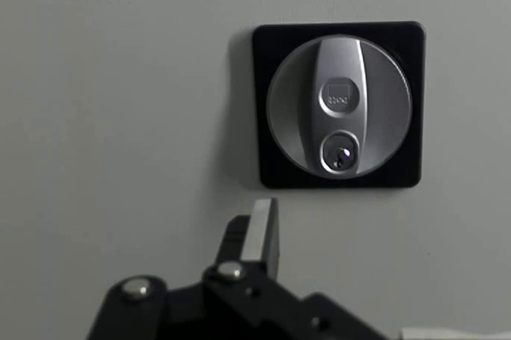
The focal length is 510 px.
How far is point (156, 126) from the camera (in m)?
0.298
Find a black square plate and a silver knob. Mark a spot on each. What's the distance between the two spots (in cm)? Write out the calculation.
Black square plate: pixel (411, 175), depth: about 29.1 cm
Silver knob: pixel (340, 108), depth: about 27.3 cm
Gap across the image: about 5.5 cm
Depth gap = 29.1 - 27.3 = 1.8 cm
Straight-line distance = sqrt(gap across the image^2 + depth gap^2) = sqrt(5.5^2 + 1.8^2) = 5.8 cm
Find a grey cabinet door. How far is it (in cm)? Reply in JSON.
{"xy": [68, 146], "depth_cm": 30.0}
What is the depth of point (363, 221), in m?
0.300
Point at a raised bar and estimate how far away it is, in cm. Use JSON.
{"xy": [340, 56], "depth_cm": 27.1}
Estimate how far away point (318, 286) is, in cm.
30.9
